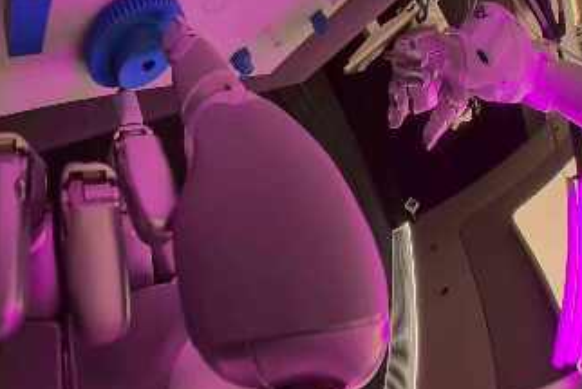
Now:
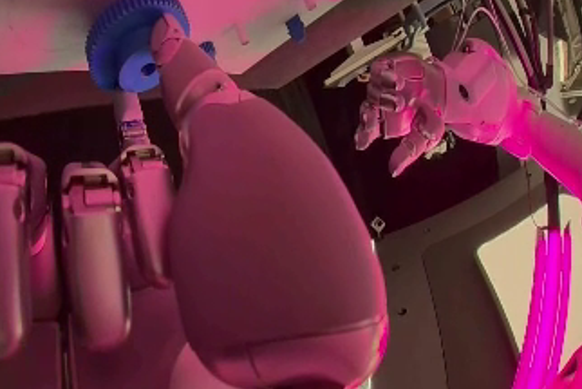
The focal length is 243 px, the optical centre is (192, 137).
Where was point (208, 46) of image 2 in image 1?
[244, 51]
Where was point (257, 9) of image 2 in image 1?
[286, 11]
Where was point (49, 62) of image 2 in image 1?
hidden
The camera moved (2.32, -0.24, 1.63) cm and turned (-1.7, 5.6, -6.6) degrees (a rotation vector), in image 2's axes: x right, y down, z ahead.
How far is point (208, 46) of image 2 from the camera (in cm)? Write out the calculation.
In image 1: (244, 51)
Lens distortion: too large to triangulate
Depth by eye: about 22.4 cm
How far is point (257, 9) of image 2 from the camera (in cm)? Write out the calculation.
In image 1: (286, 11)
Lens distortion: too large to triangulate
Depth by eye: about 21.2 cm
